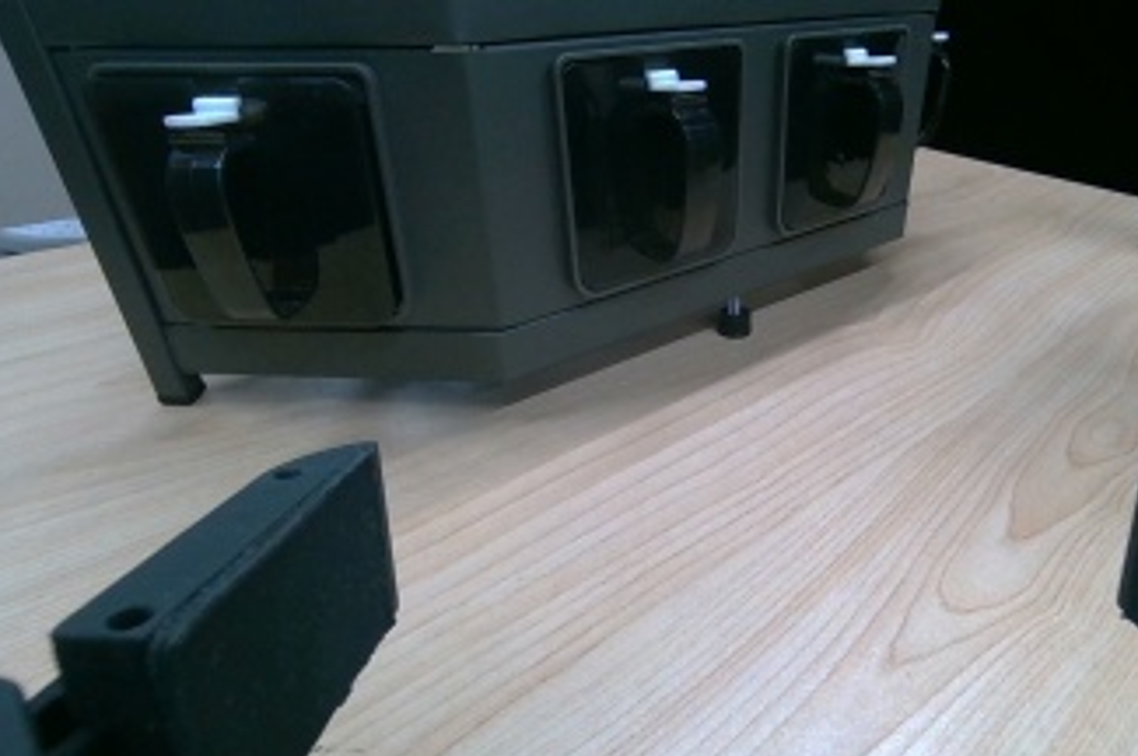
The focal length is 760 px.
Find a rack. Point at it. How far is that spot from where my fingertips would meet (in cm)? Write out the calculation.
Where the fingertips would meet: at (737, 471), depth ≈ 11.4 cm
Rack: at (491, 173), depth ≈ 22.5 cm
Ahead = object depth - fingertip depth = 22.5 - 11.4 = 11.1 cm
Right of the fingertips ≈ -6.3 cm
Down from the fingertips ≈ -8.1 cm
Total distance = √(ahead² + right² + down²) = √(11.1² + (-6.3)² + (-8.1)²) = 15.1 cm
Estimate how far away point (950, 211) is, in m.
0.518
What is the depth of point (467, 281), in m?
0.243
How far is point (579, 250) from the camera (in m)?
0.258
